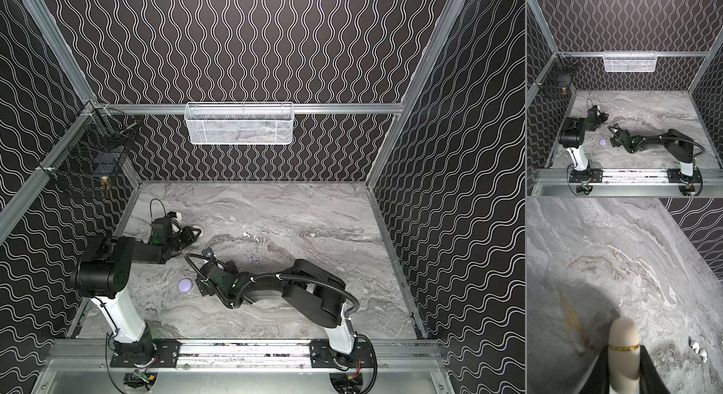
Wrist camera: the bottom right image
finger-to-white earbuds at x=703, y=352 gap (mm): 236
